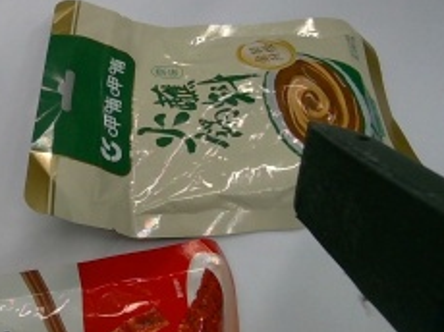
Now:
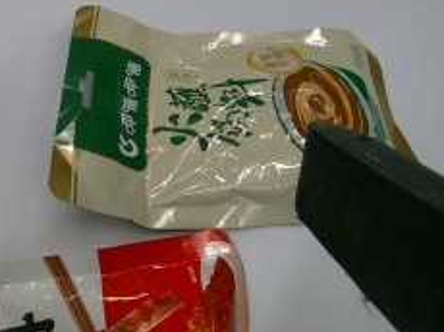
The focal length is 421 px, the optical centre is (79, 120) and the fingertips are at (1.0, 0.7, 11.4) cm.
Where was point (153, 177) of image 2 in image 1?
[138, 182]
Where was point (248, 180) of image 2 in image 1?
[237, 184]
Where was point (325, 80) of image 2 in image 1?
[319, 74]
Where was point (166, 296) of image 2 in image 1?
[150, 313]
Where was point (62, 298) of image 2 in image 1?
[41, 315]
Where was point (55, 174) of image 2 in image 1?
[30, 184]
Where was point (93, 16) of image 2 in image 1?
[74, 11]
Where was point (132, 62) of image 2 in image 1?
[115, 59]
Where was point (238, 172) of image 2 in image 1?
[227, 176]
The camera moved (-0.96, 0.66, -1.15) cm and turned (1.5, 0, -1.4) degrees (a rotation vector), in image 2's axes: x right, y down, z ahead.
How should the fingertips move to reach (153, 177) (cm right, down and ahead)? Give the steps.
In image 1: (138, 182)
Lens distortion: small
With the camera's turn undone = (138, 182) rotated by (-1.5, 0, 1.4) degrees = (137, 195)
Shift in y = 195 - 177 = 18 px
Pixels from centre = 195 - 120 = 75 px
Depth = (focal length × move down - pixels from centre × move ahead) / shift = (421 × 0.66 - 75 × (-1.15)) / 18 = (277.86 - (-86.25)) / 18 = 364.11 / 18 = 20.2 cm
Right of the camera = (x - centre x) × depth / focal length = (153 - 79) × 20.2 / 421 = 3.6 cm
Down from the camera = (y - centre y) × depth / focal length = (177 - 120) × 20.2 / 421 = 2.7 cm
Offset = (right, down, depth) - fingertips = (3.6, 2.7, 20.2) - (1.0, 0.7, 11.4) = (2.6, 2.0, 8.8) cm
If I closed now, would that point be between the fingertips? no
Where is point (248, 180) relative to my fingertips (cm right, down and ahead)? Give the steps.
In image 1: (237, 184)
Lens distortion: small
With the camera's turn undone = (237, 184) rotated by (-1.5, 0, 1.4) degrees = (236, 199)
Shift in y = 199 - 180 = 19 px
Pixels from centre = 199 - 120 = 79 px
Depth = (focal length × move down - pixels from centre × move ahead) / shift = (421 × 0.66 - 79 × (-1.15)) / 19 = (277.86 - (-90.85)) / 19 = 368.71 / 19 = 19.4 cm
Right of the camera = (x - centre x) × depth / focal length = (248 - 79) × 19.4 / 421 = 7.8 cm
Down from the camera = (y - centre y) × depth / focal length = (180 - 120) × 19.4 / 421 = 2.8 cm
Offset = (right, down, depth) - fingertips = (7.8, 2.8, 19.4) - (1.0, 0.7, 11.4) = (6.8, 2.1, 8.0) cm
If I closed now, would that point be between the fingertips? no
